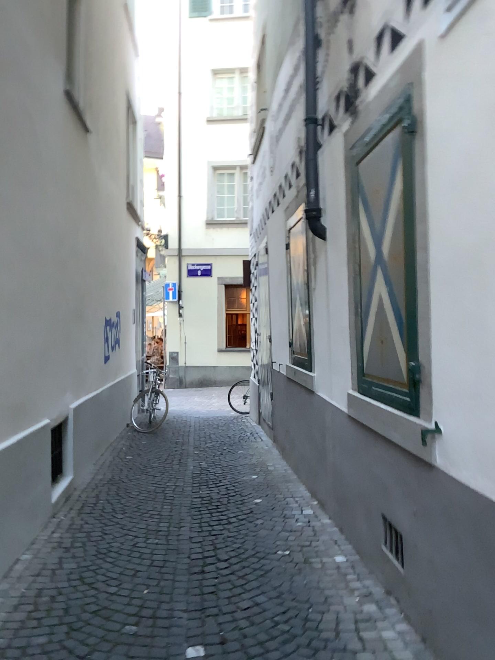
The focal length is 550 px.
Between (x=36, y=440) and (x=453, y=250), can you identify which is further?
(x=36, y=440)

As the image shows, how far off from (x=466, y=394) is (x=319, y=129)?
2579mm

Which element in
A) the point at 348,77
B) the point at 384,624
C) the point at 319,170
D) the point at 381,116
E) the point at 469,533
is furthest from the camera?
the point at 319,170

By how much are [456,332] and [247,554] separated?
2111mm

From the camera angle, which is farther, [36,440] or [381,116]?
[36,440]

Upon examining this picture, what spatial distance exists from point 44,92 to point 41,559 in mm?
3197

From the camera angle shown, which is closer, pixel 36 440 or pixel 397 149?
pixel 397 149

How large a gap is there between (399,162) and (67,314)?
3.10m

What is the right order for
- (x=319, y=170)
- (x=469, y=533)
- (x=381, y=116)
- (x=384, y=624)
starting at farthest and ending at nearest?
1. (x=319, y=170)
2. (x=381, y=116)
3. (x=384, y=624)
4. (x=469, y=533)

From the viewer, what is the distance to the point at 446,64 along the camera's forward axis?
214 centimetres

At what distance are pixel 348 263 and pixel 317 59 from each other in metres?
1.57

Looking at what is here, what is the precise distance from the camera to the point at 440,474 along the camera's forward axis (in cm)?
222

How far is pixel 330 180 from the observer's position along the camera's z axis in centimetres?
388

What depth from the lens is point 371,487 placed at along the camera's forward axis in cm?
315

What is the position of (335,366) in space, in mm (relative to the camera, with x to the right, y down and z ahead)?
(643, 314, 3973)

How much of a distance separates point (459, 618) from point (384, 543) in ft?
2.91

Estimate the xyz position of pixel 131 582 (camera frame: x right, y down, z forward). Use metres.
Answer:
(-0.64, 1.45, 3.05)

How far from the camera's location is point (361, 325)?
3328 millimetres

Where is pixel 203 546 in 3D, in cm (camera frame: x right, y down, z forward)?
(-28, 147, 359)

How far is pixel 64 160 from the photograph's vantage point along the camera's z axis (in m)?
4.57

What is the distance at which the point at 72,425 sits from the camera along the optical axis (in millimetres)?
4566

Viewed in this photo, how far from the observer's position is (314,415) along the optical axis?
456 centimetres

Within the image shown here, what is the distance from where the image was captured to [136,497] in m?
4.61
